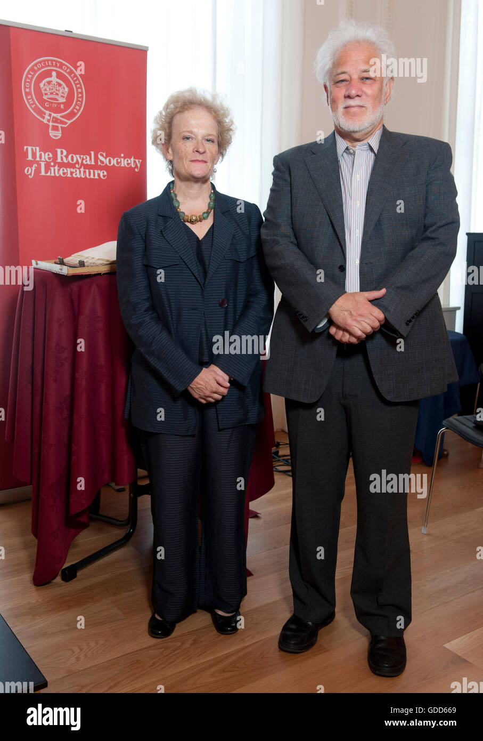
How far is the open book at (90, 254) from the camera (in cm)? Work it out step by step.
Edges: (64, 262), (116, 251)
Physical span ≈ 20.1 cm
Span in pixels = sqrt((116 - 64)^2 + (262 - 251)^2) = 53 px
Focal length ≈ 670 px
Depth = focal length * physical span / span in pixels = 670 * 20.1 / 53 = 254.1 cm
